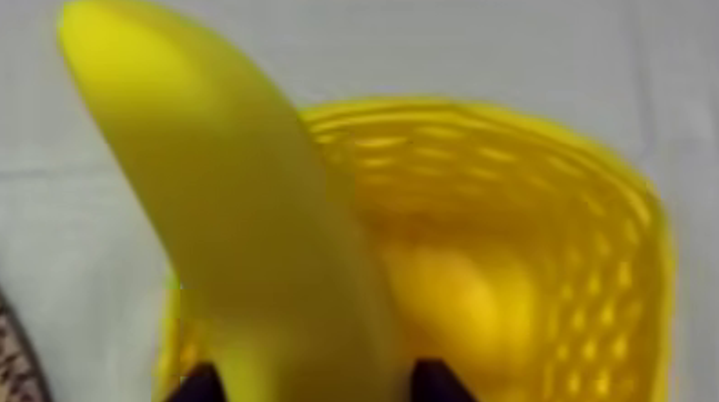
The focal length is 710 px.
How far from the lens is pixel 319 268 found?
116 millimetres

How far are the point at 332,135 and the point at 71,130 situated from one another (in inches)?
6.77

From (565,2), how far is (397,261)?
6.99 inches

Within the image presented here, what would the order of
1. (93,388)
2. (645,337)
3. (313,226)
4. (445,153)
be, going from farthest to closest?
(93,388)
(445,153)
(645,337)
(313,226)

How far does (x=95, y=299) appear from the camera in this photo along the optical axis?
338mm

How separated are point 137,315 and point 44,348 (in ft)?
0.178

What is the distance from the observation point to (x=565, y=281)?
31.6 centimetres

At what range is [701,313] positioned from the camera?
1.116ft

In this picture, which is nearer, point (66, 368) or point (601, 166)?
point (601, 166)

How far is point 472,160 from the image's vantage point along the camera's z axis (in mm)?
295

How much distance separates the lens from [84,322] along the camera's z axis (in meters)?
0.335

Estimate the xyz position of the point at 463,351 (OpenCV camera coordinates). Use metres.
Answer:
(0.050, 0.072, 0.331)

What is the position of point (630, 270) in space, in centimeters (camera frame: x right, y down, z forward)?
(10.9, 2.6, 26.8)

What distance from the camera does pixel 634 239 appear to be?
10.36 inches

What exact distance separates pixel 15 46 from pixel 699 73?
396mm

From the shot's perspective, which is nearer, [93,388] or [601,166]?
[601,166]

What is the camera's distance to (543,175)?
28.5cm

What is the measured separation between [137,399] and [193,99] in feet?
0.844

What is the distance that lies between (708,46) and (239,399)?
36.7cm

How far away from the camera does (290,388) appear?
118 millimetres

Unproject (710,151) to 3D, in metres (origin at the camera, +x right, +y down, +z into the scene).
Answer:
(0.196, -0.030, 0.361)

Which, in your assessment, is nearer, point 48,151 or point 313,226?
point 313,226

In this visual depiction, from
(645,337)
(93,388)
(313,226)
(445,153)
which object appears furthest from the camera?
(93,388)
